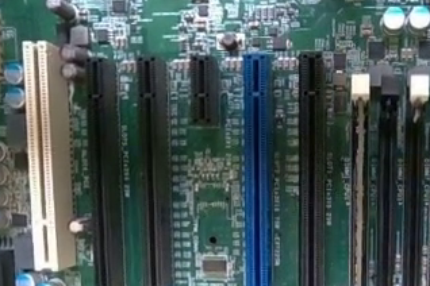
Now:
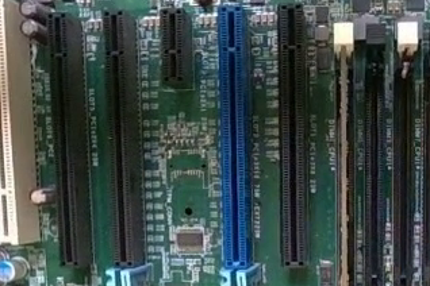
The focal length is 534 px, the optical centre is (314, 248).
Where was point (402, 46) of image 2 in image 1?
[414, 96]
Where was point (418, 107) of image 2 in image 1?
[428, 148]
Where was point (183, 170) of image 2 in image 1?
[208, 202]
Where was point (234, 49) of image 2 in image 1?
[258, 94]
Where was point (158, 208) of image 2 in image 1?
[185, 236]
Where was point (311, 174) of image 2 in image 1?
[327, 208]
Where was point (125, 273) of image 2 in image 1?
out of view
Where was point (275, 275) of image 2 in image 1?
out of view
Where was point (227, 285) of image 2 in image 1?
out of view
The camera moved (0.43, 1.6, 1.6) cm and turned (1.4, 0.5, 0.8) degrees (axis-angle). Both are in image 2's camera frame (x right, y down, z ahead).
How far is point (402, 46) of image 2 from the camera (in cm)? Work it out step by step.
Match in image 1: (414, 96)
Lens distortion: small
Corrected for the turn = (414, 96) rotated by (-1.4, -0.5, -0.8) degrees = (407, 109)
Parallax in y = 109 − 46 = 63 px
Pixels from centre = 109 − 248 = -139 px
Depth = (focal length × move down − pixels from centre × move ahead) / parallax = (534 × 1.6 − (-139) × 1.6) / 63 = (854.4 − (-222.4)) / 63 = 1076.8 / 63 = 17.1 cm
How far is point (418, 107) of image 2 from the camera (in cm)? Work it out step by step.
Match in image 1: (428, 148)
Lens distortion: small
Corrected for the turn = (428, 148) rotated by (-1.4, -0.5, -0.8) degrees = (421, 160)
Parallax in y = 160 − 107 = 53 px
Pixels from centre = 160 − 248 = -88 px
Depth = (focal length × move down − pixels from centre × move ahead) / parallax = (534 × 1.6 − (-88) × 1.6) / 53 = (854.4 − (-140.8)) / 53 = 995.2 / 53 = 18.8 cm
